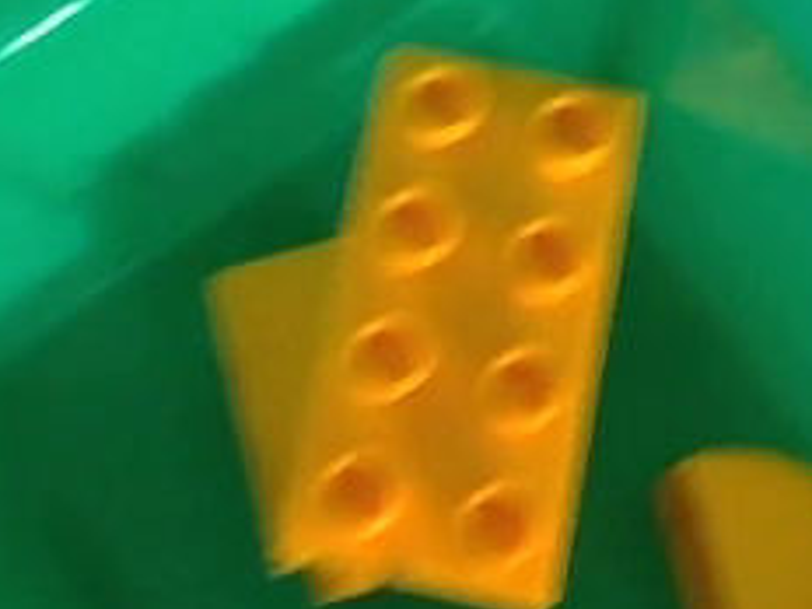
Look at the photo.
how wide would u say the studded yellow brick is
1.3 inches
What is the length of the studded yellow brick at its widest or tallest, whichever is longer?
a. 2.5 inches
b. 5.5 inches
c. 12.1 inches
a
The studded yellow brick — depth?
a. 4.5 inches
b. 6.4 inches
c. 3.2 inches
b
